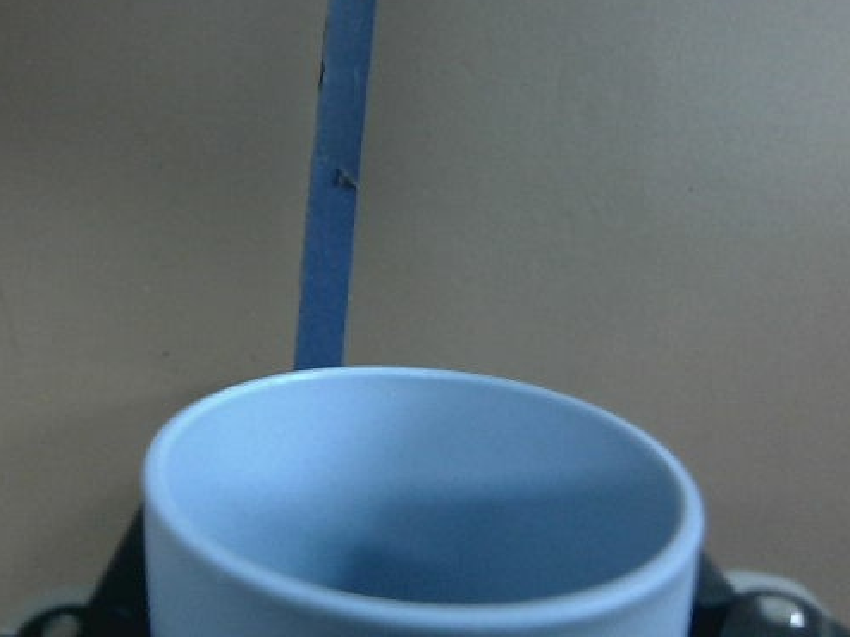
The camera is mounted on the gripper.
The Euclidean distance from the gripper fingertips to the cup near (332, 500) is 3 centimeters.
